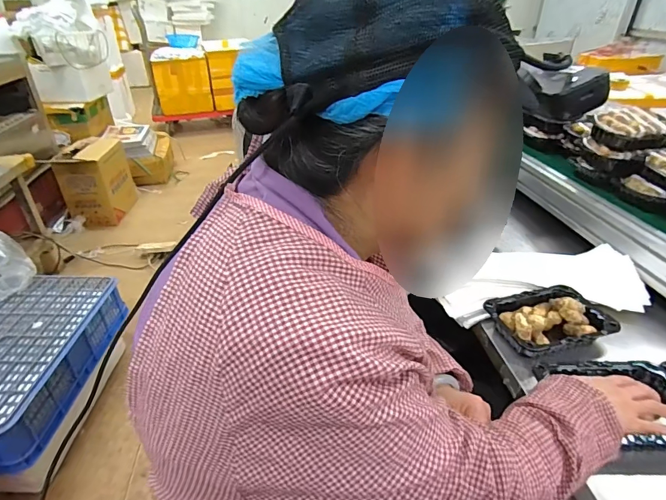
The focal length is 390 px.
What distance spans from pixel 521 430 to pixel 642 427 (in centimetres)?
21.9

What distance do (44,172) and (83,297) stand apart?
1.231m

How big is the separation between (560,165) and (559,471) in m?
0.864

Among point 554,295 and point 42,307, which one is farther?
point 42,307

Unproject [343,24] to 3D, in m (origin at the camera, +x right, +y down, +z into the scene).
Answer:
(0.007, -0.161, 0.282)

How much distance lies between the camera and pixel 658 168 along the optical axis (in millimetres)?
831

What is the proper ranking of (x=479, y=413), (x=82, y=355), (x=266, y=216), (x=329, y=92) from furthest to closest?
1. (x=82, y=355)
2. (x=479, y=413)
3. (x=266, y=216)
4. (x=329, y=92)

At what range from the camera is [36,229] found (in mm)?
1679

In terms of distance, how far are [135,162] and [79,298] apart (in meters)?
1.484

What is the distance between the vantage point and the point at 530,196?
1069 millimetres

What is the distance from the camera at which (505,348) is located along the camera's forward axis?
0.693 m

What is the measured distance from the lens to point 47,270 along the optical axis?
171.6 centimetres

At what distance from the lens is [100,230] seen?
6.802ft

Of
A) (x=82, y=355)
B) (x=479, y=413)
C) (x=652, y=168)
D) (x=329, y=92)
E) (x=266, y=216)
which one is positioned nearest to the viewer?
(x=329, y=92)

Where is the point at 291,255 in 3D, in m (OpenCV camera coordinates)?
(-0.033, 0.004, 0.305)

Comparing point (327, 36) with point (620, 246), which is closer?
point (327, 36)

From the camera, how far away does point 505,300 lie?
0.733 m

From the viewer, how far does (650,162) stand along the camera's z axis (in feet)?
2.778

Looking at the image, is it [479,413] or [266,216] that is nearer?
[266,216]

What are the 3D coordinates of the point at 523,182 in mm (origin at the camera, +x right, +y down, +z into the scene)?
(509, -182, 1086)

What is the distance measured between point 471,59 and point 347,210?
151 millimetres

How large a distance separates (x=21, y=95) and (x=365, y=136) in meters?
2.343

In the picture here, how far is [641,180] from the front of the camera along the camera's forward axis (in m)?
0.866
